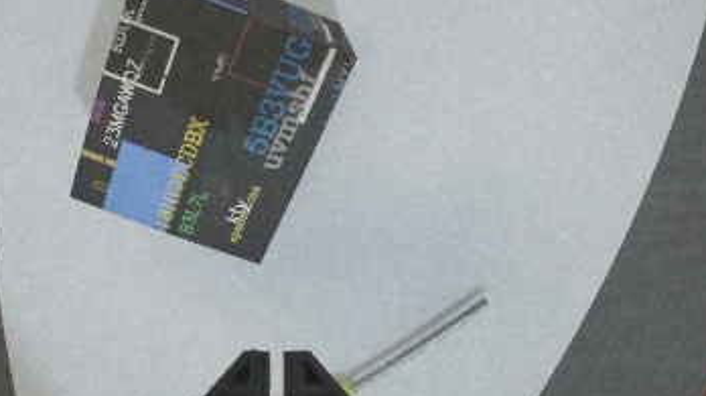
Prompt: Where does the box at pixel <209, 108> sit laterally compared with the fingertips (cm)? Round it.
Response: 2 cm left

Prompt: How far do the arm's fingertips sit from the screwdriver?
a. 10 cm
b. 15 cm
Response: b

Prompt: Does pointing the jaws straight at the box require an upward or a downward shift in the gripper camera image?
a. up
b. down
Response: a

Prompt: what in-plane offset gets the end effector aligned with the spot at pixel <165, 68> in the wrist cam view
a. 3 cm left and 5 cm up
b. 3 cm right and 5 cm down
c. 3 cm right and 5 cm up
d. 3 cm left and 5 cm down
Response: a

